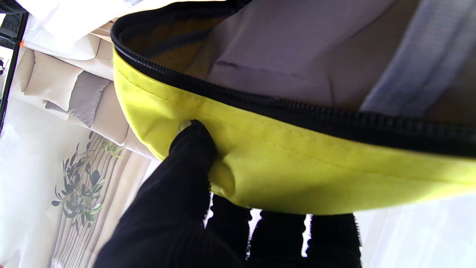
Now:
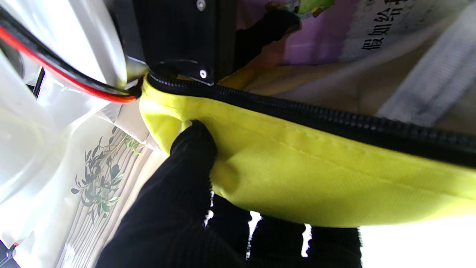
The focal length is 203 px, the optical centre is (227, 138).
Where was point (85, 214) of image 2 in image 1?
[69, 226]
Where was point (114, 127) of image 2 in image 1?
[91, 132]
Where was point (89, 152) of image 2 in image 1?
[66, 161]
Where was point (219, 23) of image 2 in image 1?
moved
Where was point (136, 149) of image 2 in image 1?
[115, 151]
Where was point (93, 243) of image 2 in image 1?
[80, 255]
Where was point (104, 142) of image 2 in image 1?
[81, 149]
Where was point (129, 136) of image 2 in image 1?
[106, 139]
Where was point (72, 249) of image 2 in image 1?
[59, 264]
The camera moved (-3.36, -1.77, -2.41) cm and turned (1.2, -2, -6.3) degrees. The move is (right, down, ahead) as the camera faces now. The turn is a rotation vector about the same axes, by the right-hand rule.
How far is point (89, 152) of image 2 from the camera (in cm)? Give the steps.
Same point in image 1: (66, 161)
Lens distortion: small
Corrected for the turn = (66, 161) rotated by (-1.2, 2, 6.3) degrees = (75, 148)
Parallax in x = 75 − 89 = -14 px
Pixels from centre = 75 − 227 = -152 px
Depth = (focal length × move right − pixels from centre × move ahead) ÷ parallax = (203 × (-3.36) − (-152) × (-2.41)) ÷ (-14) = (-682.08 − 366.32) ÷ (-14) = -1048.4 ÷ (-14) = 74.9 cm
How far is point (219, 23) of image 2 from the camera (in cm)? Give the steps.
Same point in image 1: it moved, so can't triangulate
Depth by eye ≈ 7.9 cm
